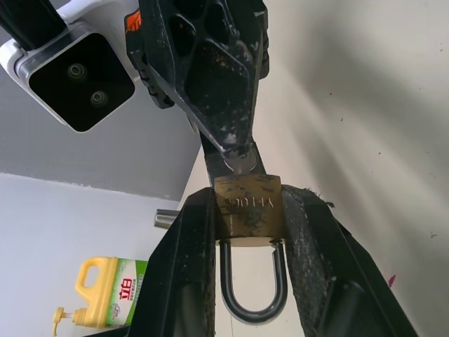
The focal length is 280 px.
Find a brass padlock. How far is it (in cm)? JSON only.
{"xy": [250, 217], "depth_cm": 8.8}
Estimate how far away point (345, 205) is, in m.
0.176
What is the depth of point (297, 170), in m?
0.236
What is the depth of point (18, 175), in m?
0.667
